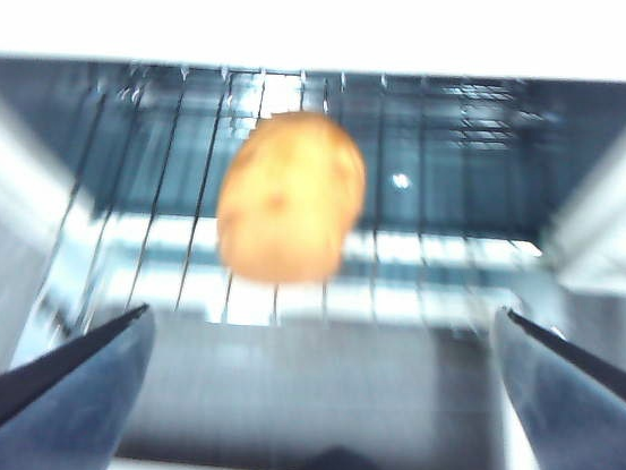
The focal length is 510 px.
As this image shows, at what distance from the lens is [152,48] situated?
0.144 m

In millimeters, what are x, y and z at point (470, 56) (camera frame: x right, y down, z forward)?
(43, -49, 137)

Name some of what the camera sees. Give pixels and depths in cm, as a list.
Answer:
- potato (290, 197): 20.5 cm

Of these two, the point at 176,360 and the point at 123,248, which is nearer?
the point at 176,360

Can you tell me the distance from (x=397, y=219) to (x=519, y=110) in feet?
0.333

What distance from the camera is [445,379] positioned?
0.295 metres

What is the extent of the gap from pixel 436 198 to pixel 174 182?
0.161m

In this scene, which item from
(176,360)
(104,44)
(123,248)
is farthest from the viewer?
(123,248)

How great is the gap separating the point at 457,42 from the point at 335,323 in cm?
20.3

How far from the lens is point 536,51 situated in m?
0.136

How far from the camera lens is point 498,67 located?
0.138 m

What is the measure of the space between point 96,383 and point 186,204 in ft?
0.790

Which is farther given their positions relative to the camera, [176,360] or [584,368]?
[176,360]

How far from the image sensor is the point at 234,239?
8.34 inches

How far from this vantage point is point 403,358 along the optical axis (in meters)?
0.300

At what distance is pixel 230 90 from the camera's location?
1.115 feet

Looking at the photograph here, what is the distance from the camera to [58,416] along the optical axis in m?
0.065

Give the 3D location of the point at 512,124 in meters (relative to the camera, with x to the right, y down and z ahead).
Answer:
(0.122, -0.068, 0.307)
